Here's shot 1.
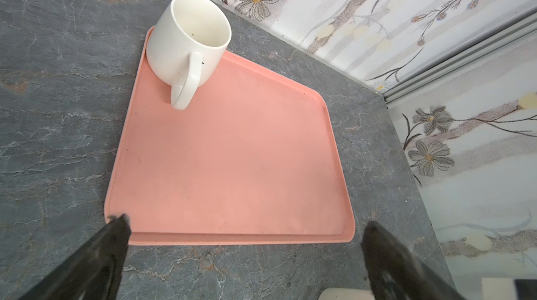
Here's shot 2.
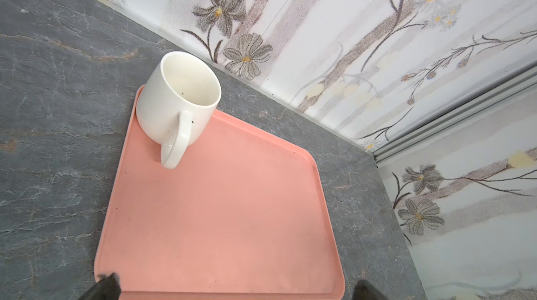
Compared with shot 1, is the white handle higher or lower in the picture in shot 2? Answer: Lower.
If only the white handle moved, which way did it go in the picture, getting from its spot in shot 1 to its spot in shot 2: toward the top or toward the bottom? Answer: Toward the bottom.
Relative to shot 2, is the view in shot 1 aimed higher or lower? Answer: Lower.
